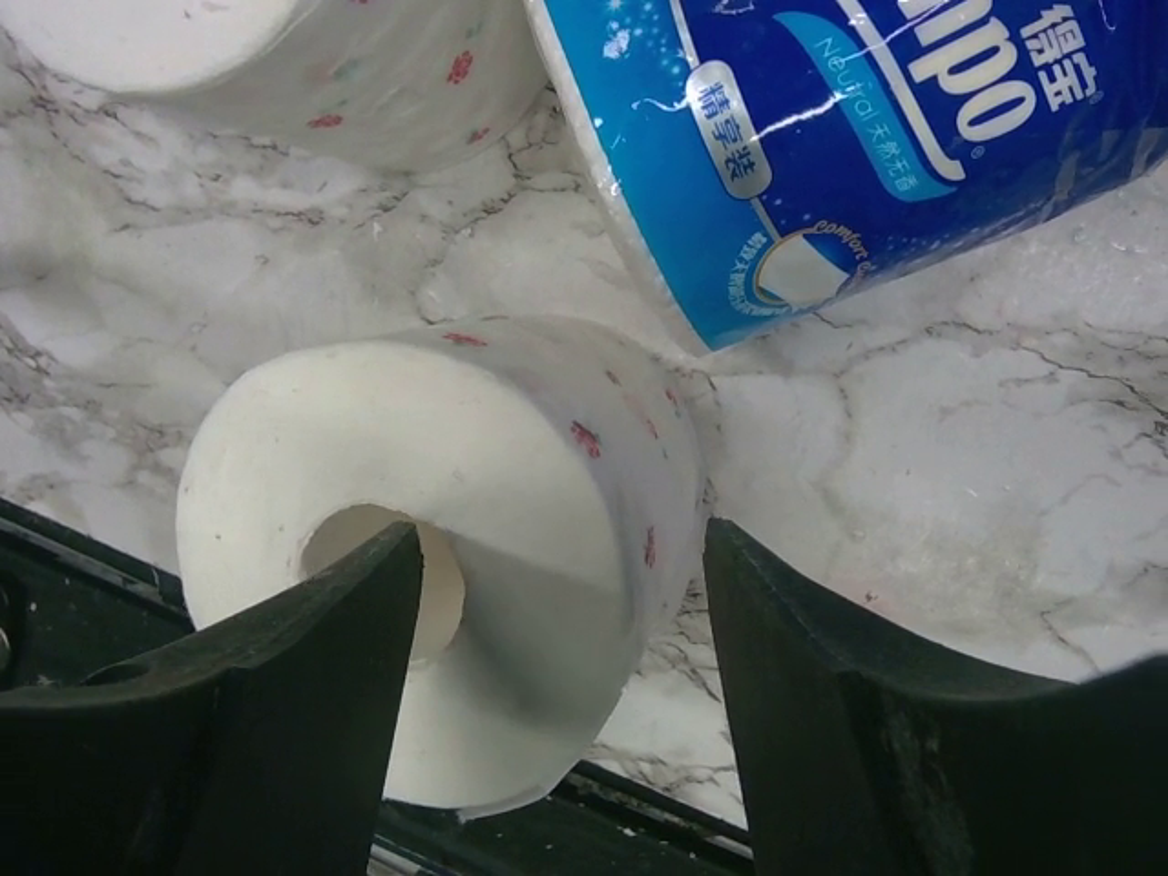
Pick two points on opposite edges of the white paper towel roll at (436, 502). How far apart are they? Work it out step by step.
Physical size: about 9.9 cm
Opposite edges: (276, 359), (628, 674)
Size in the image = sqrt((628 - 276)^2 + (674 - 359)^2) = 472 px
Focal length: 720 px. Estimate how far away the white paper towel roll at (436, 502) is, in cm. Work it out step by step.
Depth = focal length * physical size / size in the image = 720 * 9.9 / 472 = 15.1 cm
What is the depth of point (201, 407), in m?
0.298
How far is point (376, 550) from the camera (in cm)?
12.5
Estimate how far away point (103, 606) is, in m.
0.339
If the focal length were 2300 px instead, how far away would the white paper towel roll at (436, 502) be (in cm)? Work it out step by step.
Depth = focal length * physical size / size in the image = 2300 * 9.9 / 472 = 48.2 cm
